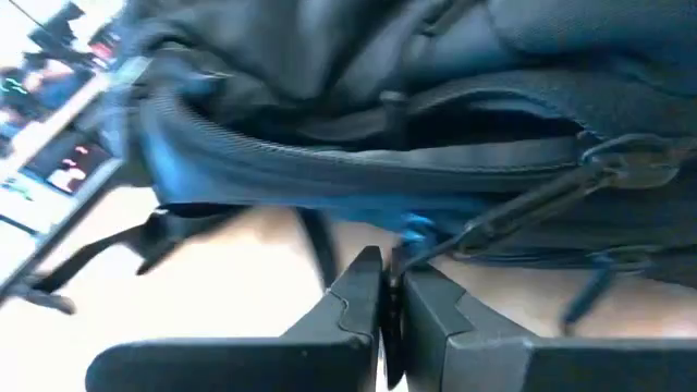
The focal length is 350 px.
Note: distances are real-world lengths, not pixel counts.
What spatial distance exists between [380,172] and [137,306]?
274 millimetres

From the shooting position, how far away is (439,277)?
81 millimetres

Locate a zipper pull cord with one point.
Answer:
[491, 218]

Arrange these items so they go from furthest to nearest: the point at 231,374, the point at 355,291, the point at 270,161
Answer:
the point at 270,161 > the point at 355,291 > the point at 231,374

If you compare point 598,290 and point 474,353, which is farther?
point 598,290

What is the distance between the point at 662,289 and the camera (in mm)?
118

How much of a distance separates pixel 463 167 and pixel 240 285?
18.1 centimetres

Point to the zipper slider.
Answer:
(621, 163)

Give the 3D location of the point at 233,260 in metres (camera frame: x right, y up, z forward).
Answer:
(-0.082, -0.043, 0.248)

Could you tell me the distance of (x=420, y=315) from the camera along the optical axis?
7.0 centimetres

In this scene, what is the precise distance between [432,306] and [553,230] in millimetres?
68

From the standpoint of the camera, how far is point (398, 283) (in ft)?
0.279

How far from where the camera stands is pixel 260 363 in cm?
3.4

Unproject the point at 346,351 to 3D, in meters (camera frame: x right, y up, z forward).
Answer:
(0.000, -0.015, 0.034)

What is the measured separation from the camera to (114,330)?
0.281 meters

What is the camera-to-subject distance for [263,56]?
14.3 centimetres

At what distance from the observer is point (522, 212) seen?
87mm

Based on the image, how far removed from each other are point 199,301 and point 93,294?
17.3 centimetres
